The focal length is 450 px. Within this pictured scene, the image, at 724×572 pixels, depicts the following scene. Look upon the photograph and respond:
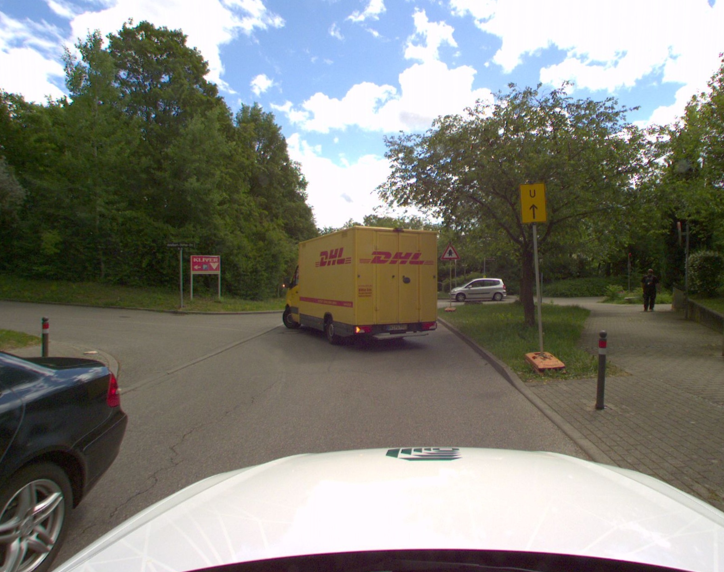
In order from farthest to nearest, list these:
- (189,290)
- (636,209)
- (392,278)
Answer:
(189,290) > (636,209) > (392,278)

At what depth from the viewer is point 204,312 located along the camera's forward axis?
64.6 feet

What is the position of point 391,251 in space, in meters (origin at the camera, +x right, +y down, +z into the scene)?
(0.67, -0.73, 9.74)

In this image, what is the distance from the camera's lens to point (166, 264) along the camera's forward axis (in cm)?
2125

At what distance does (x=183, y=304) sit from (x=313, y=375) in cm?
1414

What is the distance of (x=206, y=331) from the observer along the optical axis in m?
13.8

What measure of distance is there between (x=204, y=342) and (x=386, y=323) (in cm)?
480

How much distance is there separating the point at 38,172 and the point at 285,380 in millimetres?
20336

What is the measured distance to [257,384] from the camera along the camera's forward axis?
276 inches

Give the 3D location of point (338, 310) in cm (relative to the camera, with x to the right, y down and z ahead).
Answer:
(-48, 55, 1043)

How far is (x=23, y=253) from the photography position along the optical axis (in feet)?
68.4

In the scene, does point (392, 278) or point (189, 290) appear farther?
point (189, 290)

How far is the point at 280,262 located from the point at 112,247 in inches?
305

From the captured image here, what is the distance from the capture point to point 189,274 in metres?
22.1

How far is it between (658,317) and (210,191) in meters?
20.2

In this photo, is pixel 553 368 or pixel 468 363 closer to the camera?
pixel 553 368

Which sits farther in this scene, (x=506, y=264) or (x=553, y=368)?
(x=506, y=264)

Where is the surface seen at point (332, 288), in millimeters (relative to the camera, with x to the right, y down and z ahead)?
(-643, 74, 10830)

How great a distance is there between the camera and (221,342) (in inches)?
457

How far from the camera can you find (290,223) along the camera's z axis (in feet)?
102

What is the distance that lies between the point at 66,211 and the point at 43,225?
1045 millimetres

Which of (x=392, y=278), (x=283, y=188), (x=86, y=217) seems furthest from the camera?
(x=283, y=188)

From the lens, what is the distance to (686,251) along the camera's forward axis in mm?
16442
